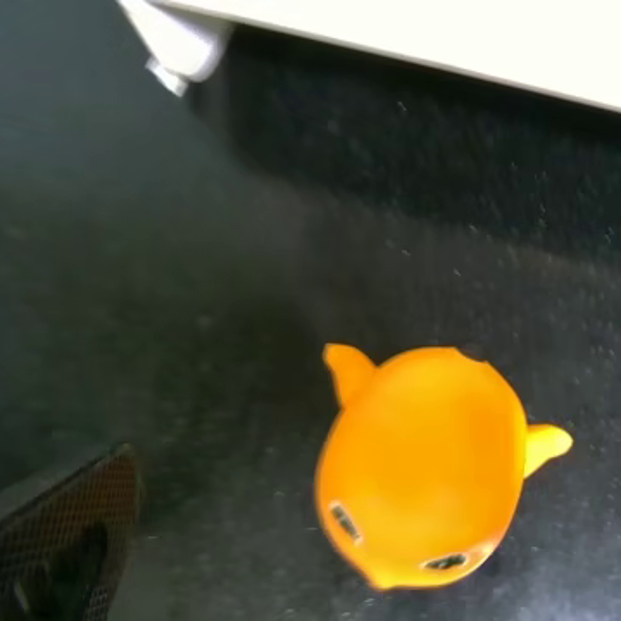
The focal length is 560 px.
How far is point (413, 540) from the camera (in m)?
0.147
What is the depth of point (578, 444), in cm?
27.3
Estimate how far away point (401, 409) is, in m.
0.156
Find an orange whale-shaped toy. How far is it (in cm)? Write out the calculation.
Position in the image: (423, 466)
Edge pixels: (440, 585), (447, 347)
Size in pixels = sqrt((447 - 440)^2 + (585 - 347)^2) = 238 px
Real size ≈ 6.7 cm
Depth = focal length * real size / size in pixels = 560 * 6.7 / 238 = 15.8 cm
